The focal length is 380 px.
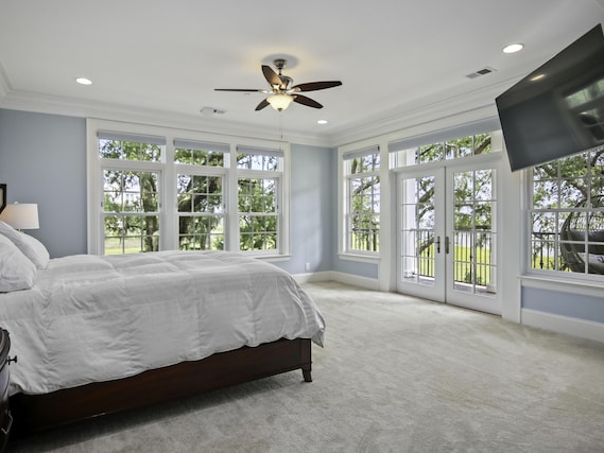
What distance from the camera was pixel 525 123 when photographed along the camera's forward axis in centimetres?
338

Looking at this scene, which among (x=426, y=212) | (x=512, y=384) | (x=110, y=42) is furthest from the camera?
(x=426, y=212)

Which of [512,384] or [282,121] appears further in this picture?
[282,121]

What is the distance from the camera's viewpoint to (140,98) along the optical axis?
4517 mm

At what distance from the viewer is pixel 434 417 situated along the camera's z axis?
2207 mm

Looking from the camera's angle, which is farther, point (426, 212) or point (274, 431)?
point (426, 212)

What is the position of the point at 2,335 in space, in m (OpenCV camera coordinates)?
(-1.22, 0.44, 1.48)

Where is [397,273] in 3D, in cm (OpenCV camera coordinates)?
(144, 71, 578)

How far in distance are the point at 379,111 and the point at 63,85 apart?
3918 mm

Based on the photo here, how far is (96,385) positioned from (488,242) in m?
4.28

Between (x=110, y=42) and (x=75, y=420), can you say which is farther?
(x=110, y=42)

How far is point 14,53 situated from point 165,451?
3574mm

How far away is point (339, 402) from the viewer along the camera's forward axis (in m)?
2.37

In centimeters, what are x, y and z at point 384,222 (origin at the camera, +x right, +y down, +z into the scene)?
(126, -6, 579)

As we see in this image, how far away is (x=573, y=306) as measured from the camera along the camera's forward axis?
3.73 m

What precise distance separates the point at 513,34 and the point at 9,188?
5.34 m

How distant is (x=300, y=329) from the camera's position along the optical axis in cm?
257

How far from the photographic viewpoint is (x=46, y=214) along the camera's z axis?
4.42m

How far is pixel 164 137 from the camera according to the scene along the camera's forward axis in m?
5.21

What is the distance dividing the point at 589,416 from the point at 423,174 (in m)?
3.57

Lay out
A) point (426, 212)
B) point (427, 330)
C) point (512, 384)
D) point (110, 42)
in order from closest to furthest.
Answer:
point (512, 384), point (110, 42), point (427, 330), point (426, 212)

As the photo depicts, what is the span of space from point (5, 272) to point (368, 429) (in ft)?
6.76

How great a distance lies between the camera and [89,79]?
12.8ft
